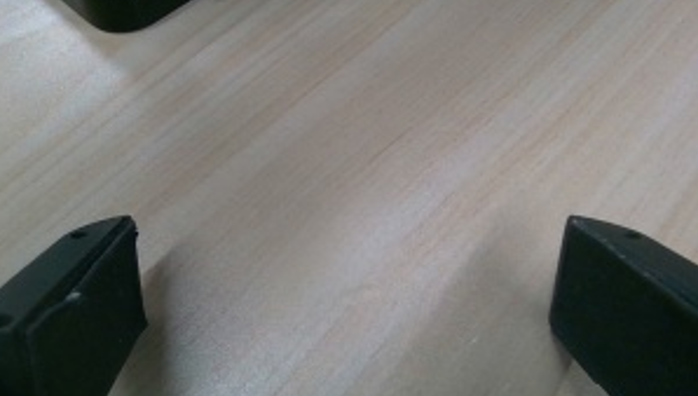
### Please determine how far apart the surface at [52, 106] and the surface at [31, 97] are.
0.3 inches

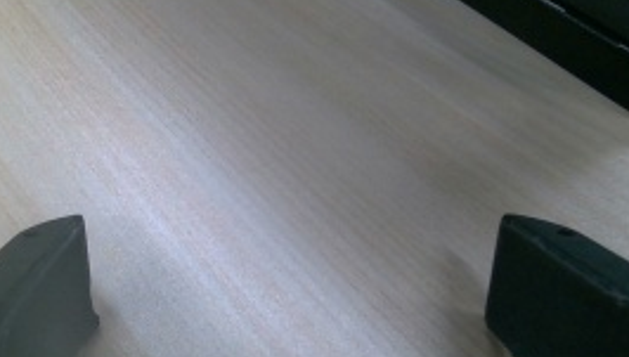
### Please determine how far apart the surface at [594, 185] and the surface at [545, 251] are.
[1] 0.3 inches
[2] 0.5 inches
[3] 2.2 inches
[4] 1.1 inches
[3]

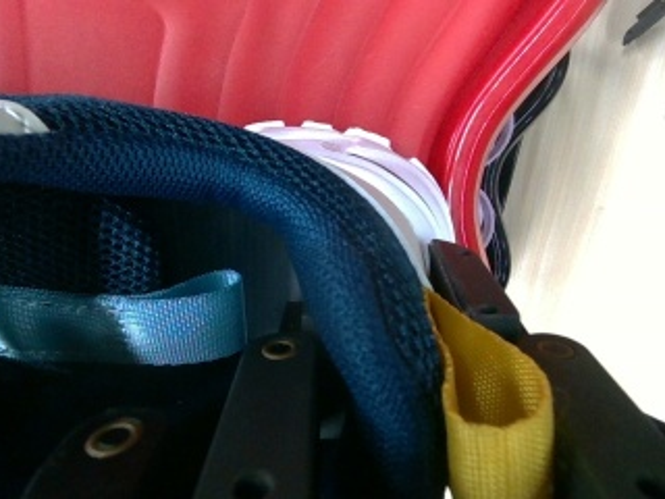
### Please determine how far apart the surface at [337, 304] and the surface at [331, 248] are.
0.4 inches

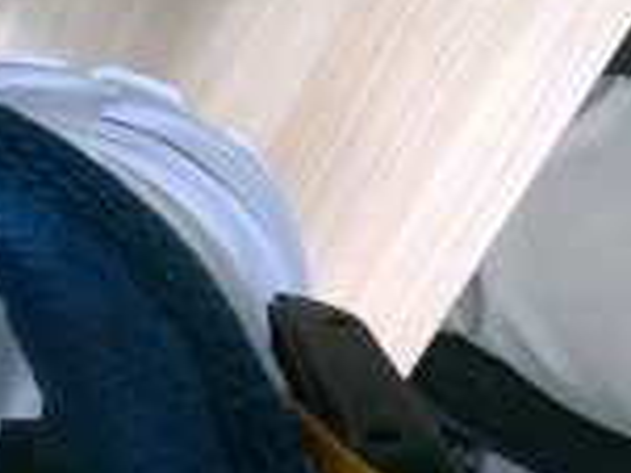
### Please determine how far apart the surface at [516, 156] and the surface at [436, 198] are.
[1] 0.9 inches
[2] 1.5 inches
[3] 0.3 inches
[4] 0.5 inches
[2]

